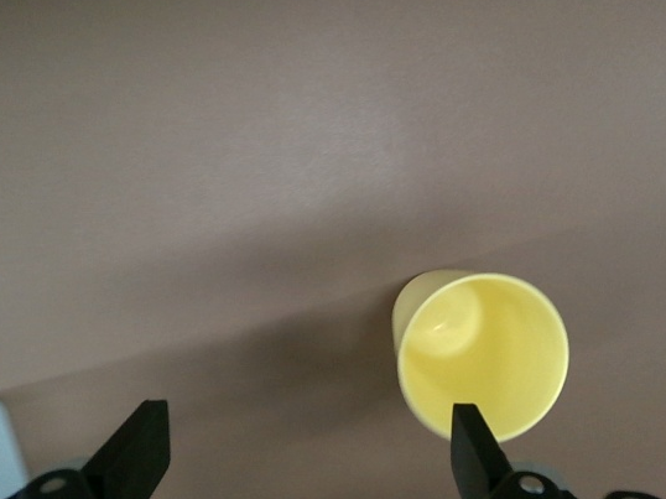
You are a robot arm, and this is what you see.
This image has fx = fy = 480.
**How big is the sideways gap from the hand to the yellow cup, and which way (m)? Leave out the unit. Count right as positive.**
0.091

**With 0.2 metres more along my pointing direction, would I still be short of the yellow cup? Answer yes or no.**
no

